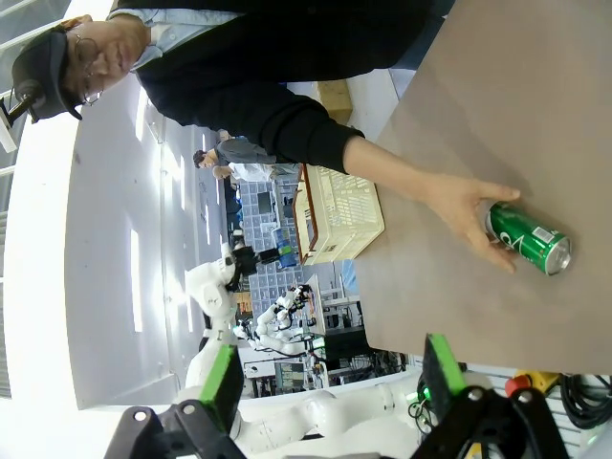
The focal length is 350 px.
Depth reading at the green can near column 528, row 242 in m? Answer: I'd say 0.36 m.
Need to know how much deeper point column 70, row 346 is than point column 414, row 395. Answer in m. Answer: Depth difference is 0.79 m.
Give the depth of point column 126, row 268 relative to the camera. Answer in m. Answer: That's 2.96 m.
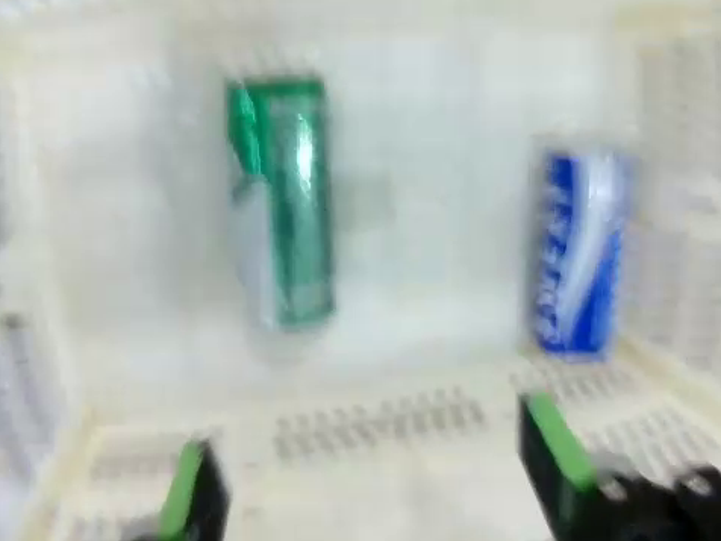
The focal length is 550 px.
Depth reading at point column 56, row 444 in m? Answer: I'd say 0.26 m.
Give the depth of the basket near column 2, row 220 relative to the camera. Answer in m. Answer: That's 0.23 m.
